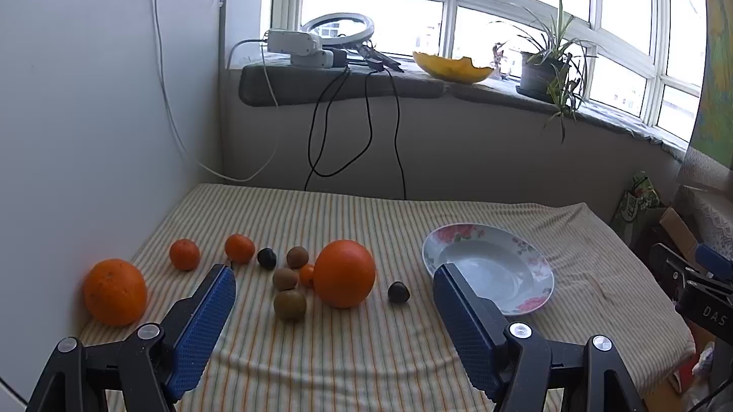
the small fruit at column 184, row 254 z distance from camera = 0.33 m.
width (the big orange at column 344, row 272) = 0.06 m.
